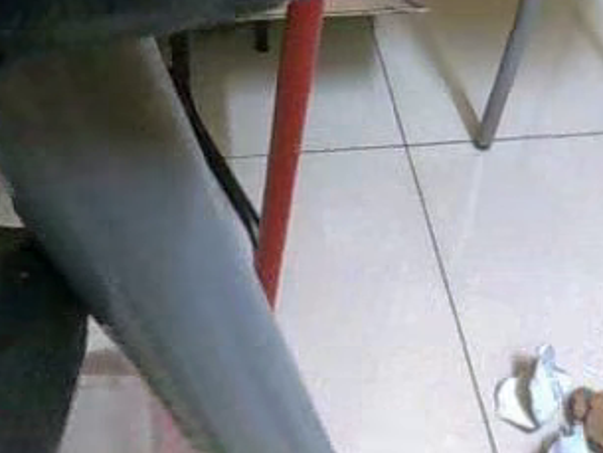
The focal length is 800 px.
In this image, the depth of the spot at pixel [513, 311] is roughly 94.5cm.
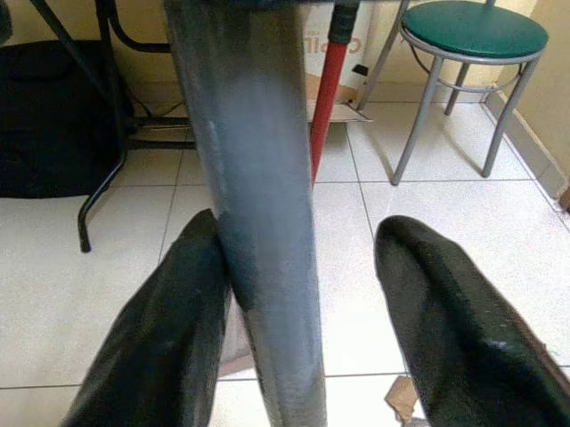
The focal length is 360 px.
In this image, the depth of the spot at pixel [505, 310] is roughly 6.1cm.
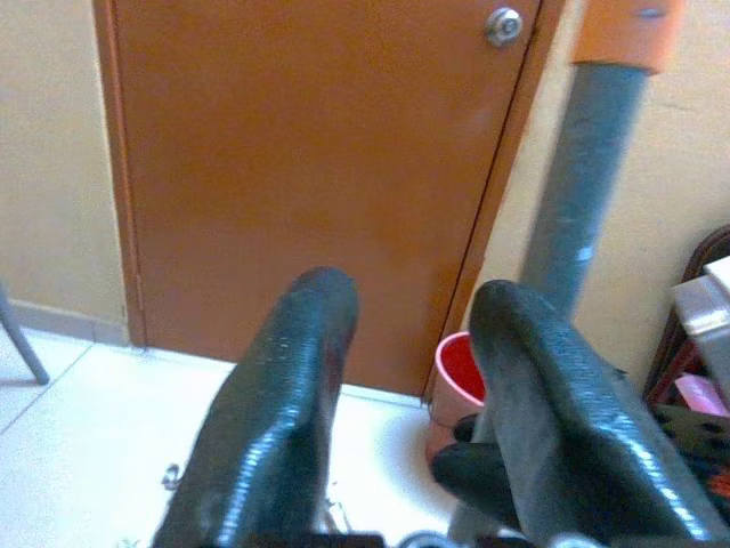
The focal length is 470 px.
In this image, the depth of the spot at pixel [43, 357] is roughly 113.8cm.
